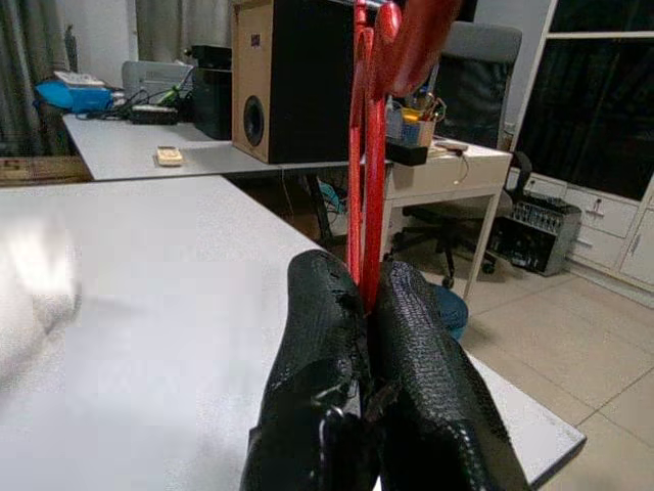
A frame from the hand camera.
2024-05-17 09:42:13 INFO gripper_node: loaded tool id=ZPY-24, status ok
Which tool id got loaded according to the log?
The loaded tool id is ZPY-24.
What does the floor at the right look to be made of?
It looks like pale ceramic or stone tile.
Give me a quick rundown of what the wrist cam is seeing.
It's an indoor workspace with white tables, a desk with an office chair, and pale floor tiles. Two black gripper fingers are in the foreground holding something red and glossy with thin handles. Assorted electronics and clutter sit on the table further back.
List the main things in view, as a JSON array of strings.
["black gripper fingers", "red object with thin handles", "white tables", "large speaker", "office chair", "desk", "pen holder", "blue bin", "white cabinets", "curtain"]
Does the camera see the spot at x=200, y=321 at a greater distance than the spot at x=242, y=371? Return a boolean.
True
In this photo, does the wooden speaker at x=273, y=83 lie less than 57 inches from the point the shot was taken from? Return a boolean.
True
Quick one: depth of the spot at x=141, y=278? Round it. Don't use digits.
Sixteen inches.
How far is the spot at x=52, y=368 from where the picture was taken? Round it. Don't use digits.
Twelve inches.
